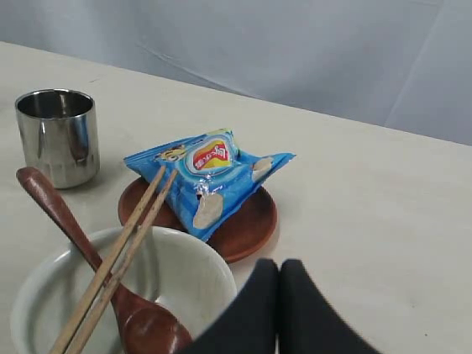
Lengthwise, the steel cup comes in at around 3.9 inches.
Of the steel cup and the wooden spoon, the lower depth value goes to the wooden spoon.
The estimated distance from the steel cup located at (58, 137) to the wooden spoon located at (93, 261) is 6.6 inches.
